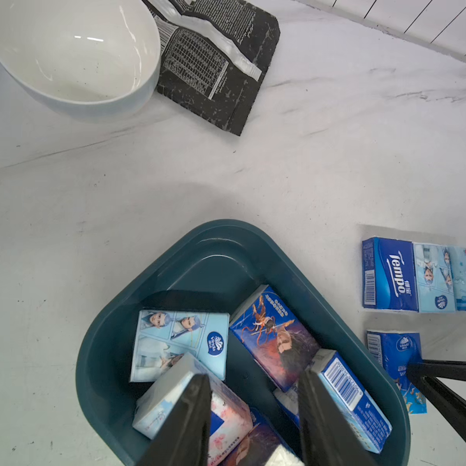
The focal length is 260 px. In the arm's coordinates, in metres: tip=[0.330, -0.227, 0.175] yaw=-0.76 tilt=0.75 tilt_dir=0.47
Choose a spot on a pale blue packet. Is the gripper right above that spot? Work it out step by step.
Pale blue packet: at (180, 343)
Spot straight below the gripper: (200, 336)
Gap right in the picture ≈ -0.016 m
Gap up in the picture ≈ -0.004 m
Picture right, in the arm's axes = (cos(yaw), sin(yaw)) = (cos(-0.76), sin(-0.76)) = (0.725, -0.689)
Picture up, in the arm's axes = (-sin(yaw), cos(yaw)) = (0.689, 0.725)
Move = gap right × picture right + gap up × picture up = -0.016 × (0.725, -0.689) + (-0.004) × (0.689, 0.725) = (-0.014, 0.008) m
Target = tip + move = (0.330, -0.227) + (-0.014, 0.008) = (0.316, -0.219) m
Distance to move = √((-0.014)² + 0.008²) = 0.016 m
Lined up (within 0.02 m)? 0.016 < 0.02, so yes
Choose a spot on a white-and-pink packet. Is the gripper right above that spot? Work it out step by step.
White-and-pink packet: at (224, 408)
Spot straight below the gripper: (200, 336)
Gap right in the picture ≈ 0.017 m
Gap up in the picture ≈ -0.045 m
Picture right, in the arm's axes = (cos(yaw), sin(yaw)) = (cos(-0.76), sin(-0.76)) = (0.725, -0.689)
Picture up, in the arm's axes = (-sin(yaw), cos(yaw)) = (0.689, 0.725)
Move = gap right × picture right + gap up × picture up = 0.017 × (0.725, -0.689) + (-0.045) × (0.689, 0.725) = (-0.019, -0.044) m
Target = tip + move = (0.330, -0.227) + (-0.019, -0.044) = (0.311, -0.271) m
Distance to move = √((-0.019)² + (-0.044)²) = 0.048 m
Lined up (within 0.02 m)? 0.048 ≥ 0.02, so no
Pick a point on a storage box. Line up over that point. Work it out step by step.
Storage box: at (216, 259)
Spot straight below the gripper: (200, 336)
Gap right in the picture ≈ 0.016 m
Gap up in the picture ≈ 0.064 m
Picture right, in the arm's axes = (cos(yaw), sin(yaw)) = (cos(-0.76), sin(-0.76)) = (0.725, -0.689)
Picture up, in the arm's axes = (-sin(yaw), cos(yaw)) = (0.689, 0.725)
Move = gap right × picture right + gap up × picture up = 0.016 × (0.725, -0.689) + 0.064 × (0.689, 0.725) = (0.056, 0.035) m
Target = tip + move = (0.330, -0.227) + (0.056, 0.035) = (0.386, -0.192) m
Distance to move = √(0.056² + 0.035²) = 0.066 m
Lined up to begin with (within 0.02 m)? 0.066 ≥ 0.02, so no
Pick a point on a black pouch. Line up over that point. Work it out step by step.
Black pouch: at (216, 69)
Spot straight below the gripper: (200, 336)
Gap right in the picture ≈ 0.009 m
Gap up in the picture ≈ 0.252 m
Picture right, in the arm's axes = (cos(yaw), sin(yaw)) = (cos(-0.76), sin(-0.76)) = (0.725, -0.689)
Picture up, in the arm's axes = (-sin(yaw), cos(yaw)) = (0.689, 0.725)
Move = gap right × picture right + gap up × picture up = 0.009 × (0.725, -0.689) + 0.252 × (0.689, 0.725) = (0.180, 0.176) m
Target = tip + move = (0.330, -0.227) + (0.180, 0.176) = (0.510, -0.051) m
Distance to move = √(0.180² + 0.176²) = 0.252 m
Lined up to begin with (within 0.02 m)? 0.252 ≥ 0.02, so no
